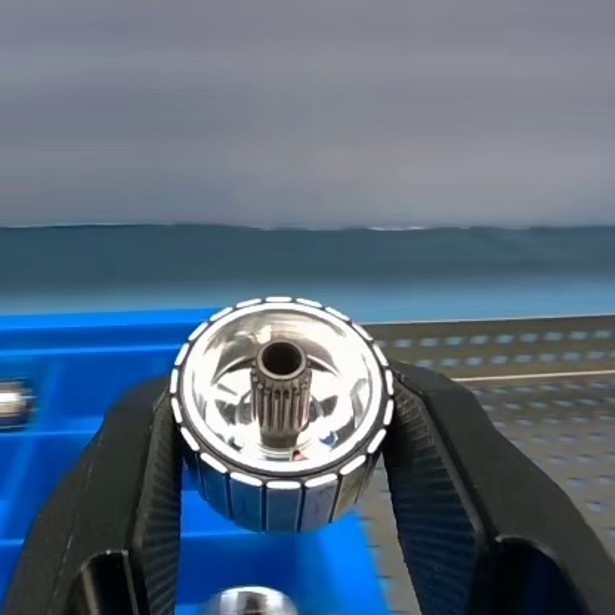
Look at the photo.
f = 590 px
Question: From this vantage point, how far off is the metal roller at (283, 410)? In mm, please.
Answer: ~81 millimetres

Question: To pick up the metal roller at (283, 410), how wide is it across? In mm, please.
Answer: ~31 millimetres

